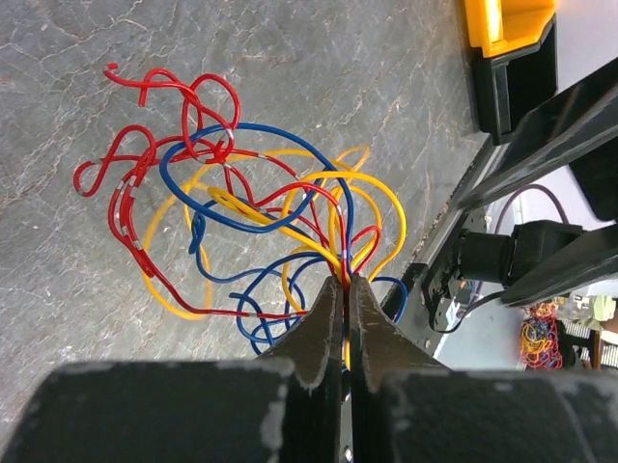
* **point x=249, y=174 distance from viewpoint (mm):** 270
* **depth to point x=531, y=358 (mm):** 853
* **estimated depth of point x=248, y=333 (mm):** 280
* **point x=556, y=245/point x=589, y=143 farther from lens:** point x=556, y=245
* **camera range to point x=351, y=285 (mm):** 128
